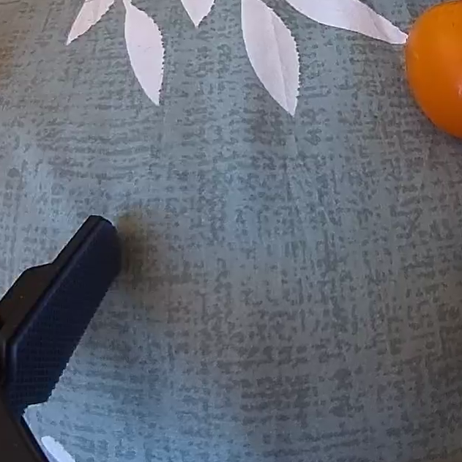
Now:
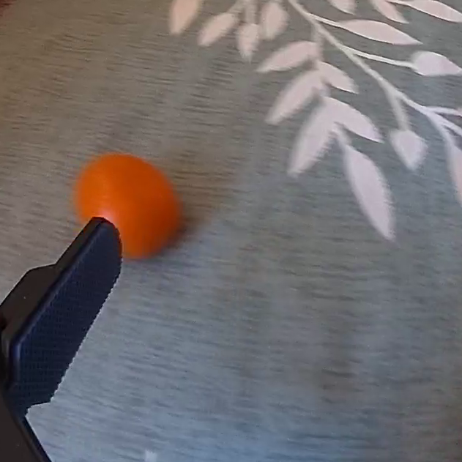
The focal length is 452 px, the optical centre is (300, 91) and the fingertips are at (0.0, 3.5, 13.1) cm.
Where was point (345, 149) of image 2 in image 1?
[128, 9]
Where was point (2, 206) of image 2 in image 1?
out of view
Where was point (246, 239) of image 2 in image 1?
[12, 114]
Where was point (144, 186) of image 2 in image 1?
out of view
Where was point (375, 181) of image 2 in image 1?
[153, 40]
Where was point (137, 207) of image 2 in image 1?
out of view
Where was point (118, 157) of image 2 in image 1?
out of view
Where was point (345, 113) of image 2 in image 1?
out of view
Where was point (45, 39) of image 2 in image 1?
out of view
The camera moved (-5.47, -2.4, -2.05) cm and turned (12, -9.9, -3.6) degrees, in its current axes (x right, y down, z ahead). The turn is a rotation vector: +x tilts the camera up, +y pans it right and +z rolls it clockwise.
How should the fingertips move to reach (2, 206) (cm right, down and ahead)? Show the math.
Same point in image 1: out of view, so can't triangulate
Depth ≈ 16.1 cm
Right of the camera ≈ -13.0 cm
Down from the camera ≈ 5.0 cm
From the fingertips = (right, down, depth) − fingertips = (-13.0, 5.0, 16.1) − (0.0, 3.5, 13.1) = (-13.0, 1.5, 3.0) cm
Would closing now pinch that exact spot? no
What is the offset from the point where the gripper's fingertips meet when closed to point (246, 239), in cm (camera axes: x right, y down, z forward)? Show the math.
Same point in image 1: (12, 114)
Lens distortion: too large to triangulate
Depth ≈ 16.1 cm
Right of the camera ≈ -2.0 cm
Down from the camera ≈ 5.5 cm
From the fingertips = (right, down, depth) − fingertips = (-2.0, 5.5, 16.1) − (0.0, 3.5, 13.1) = (-2.0, 2.0, 3.0) cm
Would closing now pinch that exact spot? no
